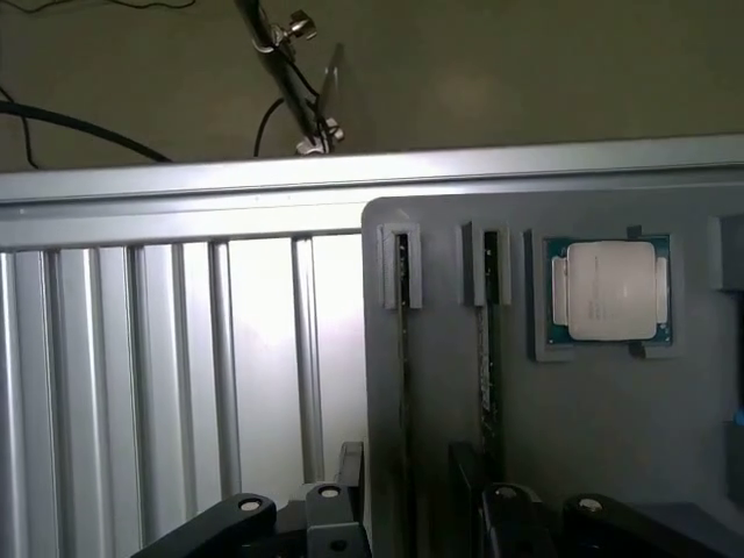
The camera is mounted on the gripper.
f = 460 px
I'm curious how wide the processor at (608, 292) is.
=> Roughly 5.2 cm
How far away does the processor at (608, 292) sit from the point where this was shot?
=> Roughly 19.2 cm
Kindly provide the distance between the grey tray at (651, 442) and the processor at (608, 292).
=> Roughly 7.5 cm
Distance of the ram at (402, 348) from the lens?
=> Roughly 19.9 cm
